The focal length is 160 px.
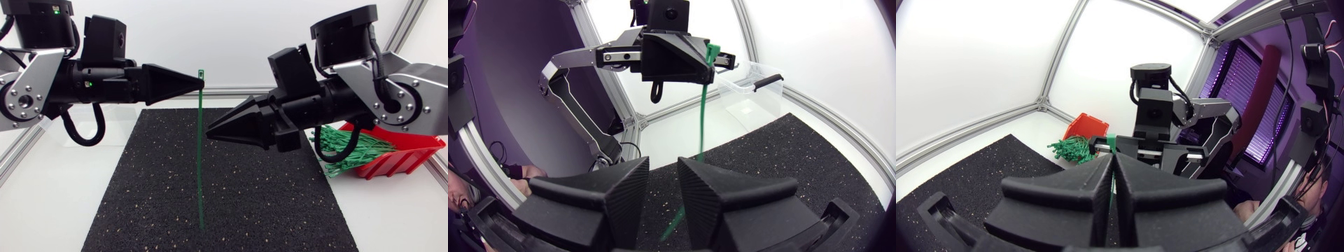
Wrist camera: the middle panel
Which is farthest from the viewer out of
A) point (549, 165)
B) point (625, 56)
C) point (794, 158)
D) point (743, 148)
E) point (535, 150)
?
point (549, 165)

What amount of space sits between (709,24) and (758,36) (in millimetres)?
254

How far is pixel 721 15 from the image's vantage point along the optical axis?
63.1 centimetres

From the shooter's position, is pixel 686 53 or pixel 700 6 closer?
pixel 686 53

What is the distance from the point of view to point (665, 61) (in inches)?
5.50

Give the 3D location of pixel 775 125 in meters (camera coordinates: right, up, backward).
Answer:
(0.361, -0.025, -0.434)

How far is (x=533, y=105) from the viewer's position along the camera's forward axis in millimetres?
1187

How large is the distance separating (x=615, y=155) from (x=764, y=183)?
1.400 ft

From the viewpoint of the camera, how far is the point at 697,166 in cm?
7.8

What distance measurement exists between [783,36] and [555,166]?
1962mm

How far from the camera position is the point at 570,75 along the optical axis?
1958 mm

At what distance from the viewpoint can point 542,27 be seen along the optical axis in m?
1.393

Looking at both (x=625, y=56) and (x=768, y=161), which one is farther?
(x=768, y=161)

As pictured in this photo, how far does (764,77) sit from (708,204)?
0.589 meters

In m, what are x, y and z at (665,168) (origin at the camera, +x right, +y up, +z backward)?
(0.002, -0.157, -0.481)

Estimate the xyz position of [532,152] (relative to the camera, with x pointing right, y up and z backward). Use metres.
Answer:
(-1.198, -0.308, -1.036)

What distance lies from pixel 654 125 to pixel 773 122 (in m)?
0.537

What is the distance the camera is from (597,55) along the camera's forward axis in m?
0.144

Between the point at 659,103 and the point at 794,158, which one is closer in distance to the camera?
the point at 794,158

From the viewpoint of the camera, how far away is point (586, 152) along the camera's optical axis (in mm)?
1835

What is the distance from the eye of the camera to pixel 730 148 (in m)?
0.446

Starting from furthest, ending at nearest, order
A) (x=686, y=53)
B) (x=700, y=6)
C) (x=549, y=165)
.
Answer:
(x=549, y=165) → (x=700, y=6) → (x=686, y=53)

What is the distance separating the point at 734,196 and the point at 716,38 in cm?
80.2
